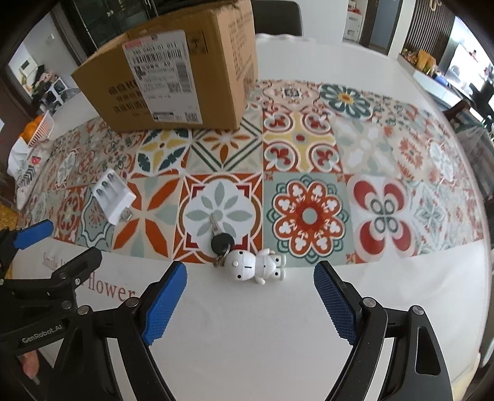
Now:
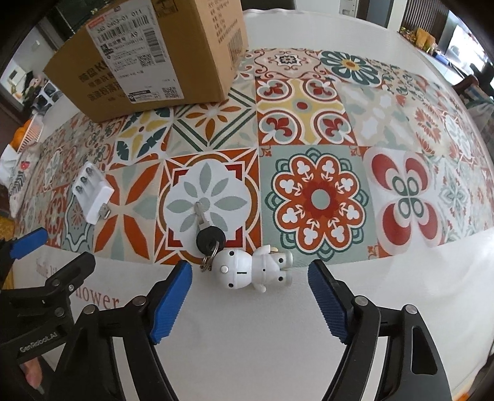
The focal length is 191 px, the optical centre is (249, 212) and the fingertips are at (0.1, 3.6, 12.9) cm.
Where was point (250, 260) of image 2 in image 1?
[254, 259]
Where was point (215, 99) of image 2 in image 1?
[229, 127]
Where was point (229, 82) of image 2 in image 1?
[241, 113]
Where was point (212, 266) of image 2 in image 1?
[224, 262]
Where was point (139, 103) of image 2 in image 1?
[161, 122]
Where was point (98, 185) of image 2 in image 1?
[122, 191]
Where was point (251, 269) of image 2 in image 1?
[255, 265]
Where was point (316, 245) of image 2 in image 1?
[304, 251]
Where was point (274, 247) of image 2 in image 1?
[272, 250]
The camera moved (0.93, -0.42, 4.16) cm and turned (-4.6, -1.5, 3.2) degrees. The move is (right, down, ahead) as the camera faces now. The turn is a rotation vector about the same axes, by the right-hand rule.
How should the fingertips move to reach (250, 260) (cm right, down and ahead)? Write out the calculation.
Match in image 1: (254, 259)
Lens distortion: small
Corrected for the turn = (254, 259) rotated by (4.6, 1.5, -3.2) degrees = (261, 243)
Disparity in y = 243 − 260 = -17 px
Pixels from centre = 243 − 212 = 31 px
Depth = (focal length × move down − pixels from centre × move ahead) / disparity = (191 × (-0.42) − 31 × 4.16) / (-17) = (-80.22 − 128.96) / (-17) = -209.18 / (-17) = 12.3 cm
Right of the camera = (x − centre x) × depth / focal length = (250 − 249) × 12.3 / 191 = 0.1 cm
Down from the camera = (y − centre y) × depth / focal length = (260 − 212) × 12.3 / 191 = 3.1 cm
Offset = (right, down, depth) − fingertips = (0.1, 3.1, 12.3) − (0.1, 3.6, 12.9) = (0.0, -0.5, -0.6) cm
Between the fingers? yes
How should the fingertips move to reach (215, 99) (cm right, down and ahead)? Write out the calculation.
Match in image 1: (229, 127)
Lens distortion: too large to triangulate
Estimated depth ≈ 17.1 cm
Right of the camera ≈ -3.5 cm
Down from the camera ≈ -11.8 cm
Offset = (right, down, depth) − fingertips = (-3.5, -11.8, 17.1) − (0.1, 3.6, 12.9) = (-3.6, -15.4, 4.2) cm
Between the fingers? no
